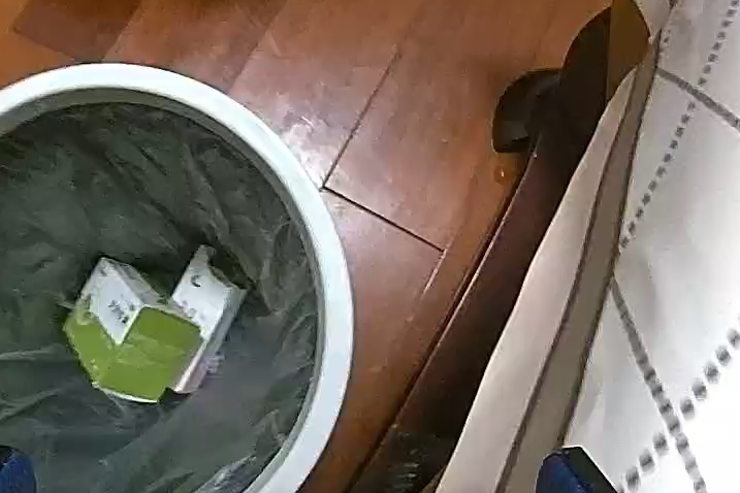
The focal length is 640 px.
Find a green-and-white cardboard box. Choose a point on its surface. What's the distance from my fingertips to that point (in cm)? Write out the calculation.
Where the fingertips would meet: pixel (288, 450), depth ~ 12.9 cm
Green-and-white cardboard box: pixel (131, 339), depth ~ 43.8 cm
Ahead = object depth - fingertip depth = 43.8 - 12.9 = 30.9 cm
Right of the fingertips ~ -10.7 cm
Down from the fingertips ~ 0.9 cm
Distance = sqrt(ahead**2 + right**2 + down**2) = sqrt(30.9**2 + (-10.7)**2 + 0.9**2) = 32.7 cm
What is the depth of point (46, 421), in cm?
40.3
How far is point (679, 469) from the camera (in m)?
0.112
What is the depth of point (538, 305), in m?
0.193
